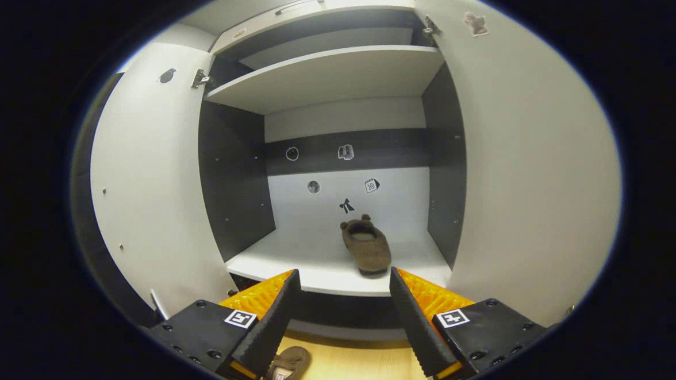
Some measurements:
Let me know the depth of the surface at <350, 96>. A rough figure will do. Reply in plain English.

The depth at the surface at <350, 96> is 468 millimeters.

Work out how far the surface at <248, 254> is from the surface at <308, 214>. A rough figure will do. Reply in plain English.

The 3D distance between the surface at <248, 254> and the surface at <308, 214> comes to 240 millimeters.

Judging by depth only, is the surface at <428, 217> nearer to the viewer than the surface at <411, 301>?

no

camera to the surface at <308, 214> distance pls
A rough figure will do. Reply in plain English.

The estimated depth of the surface at <308, 214> from the camera is 572 millimeters.

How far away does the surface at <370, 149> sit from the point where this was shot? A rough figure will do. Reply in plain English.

Relative to the camera, the surface at <370, 149> sits at a depth of 500 millimeters.

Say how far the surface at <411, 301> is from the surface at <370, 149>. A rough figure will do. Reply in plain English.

The distance from the surface at <411, 301> to the surface at <370, 149> is 466 millimeters.

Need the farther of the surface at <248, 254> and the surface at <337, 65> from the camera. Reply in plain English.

Of the surface at <248, 254> and the surface at <337, 65>, the more distant from the viewpoint is the surface at <248, 254>.

